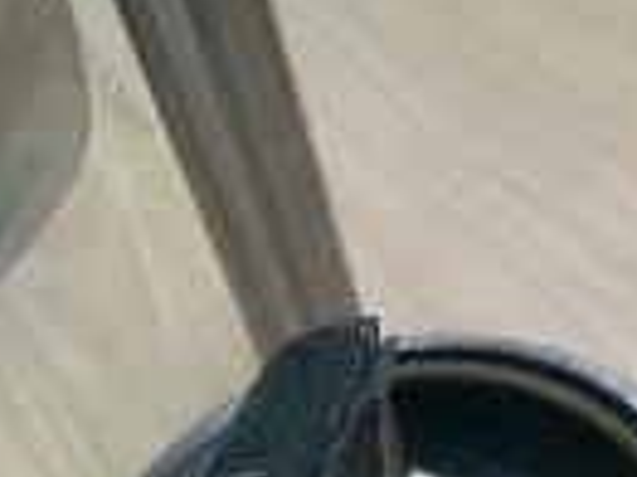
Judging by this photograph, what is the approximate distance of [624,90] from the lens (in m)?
0.349

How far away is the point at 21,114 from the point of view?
18.7 cm

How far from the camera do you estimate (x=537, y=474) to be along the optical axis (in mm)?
230

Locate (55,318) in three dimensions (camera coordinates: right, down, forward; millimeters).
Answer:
(-75, 24, 322)

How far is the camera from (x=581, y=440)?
0.771 ft

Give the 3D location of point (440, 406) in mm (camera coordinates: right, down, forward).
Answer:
(30, 41, 253)

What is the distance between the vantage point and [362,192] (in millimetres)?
336

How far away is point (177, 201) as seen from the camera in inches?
13.95

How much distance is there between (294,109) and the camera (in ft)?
0.475

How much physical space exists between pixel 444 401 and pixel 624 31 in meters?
0.187

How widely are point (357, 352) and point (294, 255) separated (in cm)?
6.2

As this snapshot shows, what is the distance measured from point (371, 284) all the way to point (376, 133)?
0.075 m

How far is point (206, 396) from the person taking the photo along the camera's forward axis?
0.283 meters

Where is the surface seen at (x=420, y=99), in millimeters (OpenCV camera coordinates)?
(37, -48, 370)

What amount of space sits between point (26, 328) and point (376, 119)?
0.432 feet

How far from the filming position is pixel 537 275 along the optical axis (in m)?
0.289

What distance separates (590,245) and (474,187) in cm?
4.7

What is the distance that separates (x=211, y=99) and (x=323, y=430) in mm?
69
